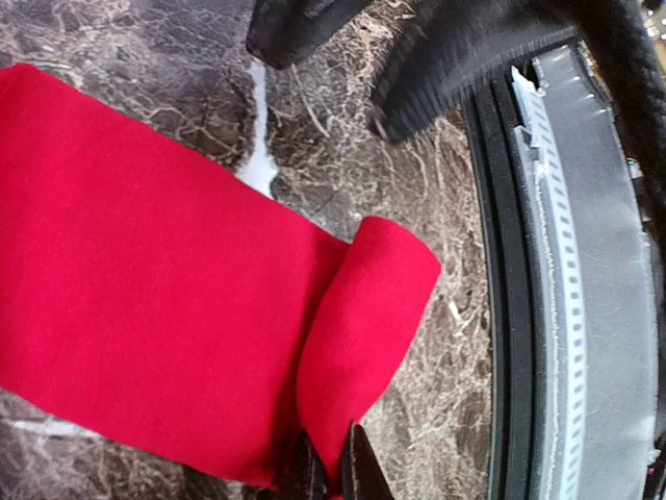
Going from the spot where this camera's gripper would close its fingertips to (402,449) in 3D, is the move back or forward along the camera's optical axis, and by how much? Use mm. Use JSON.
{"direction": "forward", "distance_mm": 24}

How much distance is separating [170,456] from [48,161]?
0.270 ft

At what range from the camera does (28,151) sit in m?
0.068

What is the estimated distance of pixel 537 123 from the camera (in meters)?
0.230

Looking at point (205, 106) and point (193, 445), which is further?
point (205, 106)

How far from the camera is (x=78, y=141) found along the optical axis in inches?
3.01

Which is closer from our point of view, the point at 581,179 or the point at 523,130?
the point at 523,130

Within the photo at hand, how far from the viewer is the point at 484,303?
15.3cm

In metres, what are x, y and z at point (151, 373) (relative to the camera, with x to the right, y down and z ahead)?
(-0.043, 0.030, 0.078)

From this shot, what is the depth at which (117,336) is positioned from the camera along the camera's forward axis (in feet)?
0.246

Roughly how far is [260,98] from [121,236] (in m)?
0.066

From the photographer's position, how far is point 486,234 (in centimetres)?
16.3

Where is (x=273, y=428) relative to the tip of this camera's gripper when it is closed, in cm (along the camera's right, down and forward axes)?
(-1.6, -0.3, -0.1)

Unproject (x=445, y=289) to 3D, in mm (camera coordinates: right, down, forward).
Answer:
(50, 15, 141)

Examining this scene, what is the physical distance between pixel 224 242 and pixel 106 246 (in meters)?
0.031

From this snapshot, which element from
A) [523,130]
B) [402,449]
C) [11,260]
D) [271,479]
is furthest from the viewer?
[523,130]

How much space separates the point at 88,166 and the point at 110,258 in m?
0.025

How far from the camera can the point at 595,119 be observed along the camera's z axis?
1.224 feet

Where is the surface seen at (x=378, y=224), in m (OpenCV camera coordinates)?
(0.015, -0.008, 0.100)

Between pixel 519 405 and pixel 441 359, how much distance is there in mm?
71

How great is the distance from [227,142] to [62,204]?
5.3 cm

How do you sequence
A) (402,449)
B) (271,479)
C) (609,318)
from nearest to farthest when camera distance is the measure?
(271,479) < (402,449) < (609,318)

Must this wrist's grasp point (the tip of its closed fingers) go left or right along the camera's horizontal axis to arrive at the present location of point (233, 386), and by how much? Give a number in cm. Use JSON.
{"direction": "left", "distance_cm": 2.6}

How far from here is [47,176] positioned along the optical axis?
2.80 inches

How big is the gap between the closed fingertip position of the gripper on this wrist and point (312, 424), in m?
0.013

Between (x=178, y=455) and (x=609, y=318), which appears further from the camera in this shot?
(x=609, y=318)

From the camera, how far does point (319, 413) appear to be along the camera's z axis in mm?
84
